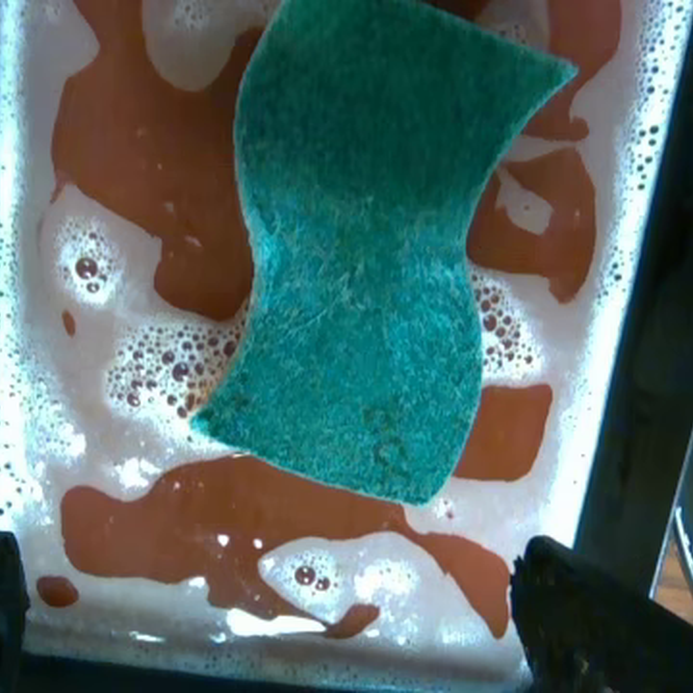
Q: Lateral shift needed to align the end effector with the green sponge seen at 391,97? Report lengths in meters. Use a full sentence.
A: Laterally, the green sponge seen at 391,97 lies away from the gripper tips by 0.028 meters to the right.
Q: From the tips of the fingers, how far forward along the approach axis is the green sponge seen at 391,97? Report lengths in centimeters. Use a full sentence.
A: Looking down the gripper's axis, the fingertips are behind the green sponge seen at 391,97 by 8.0 centimeters.
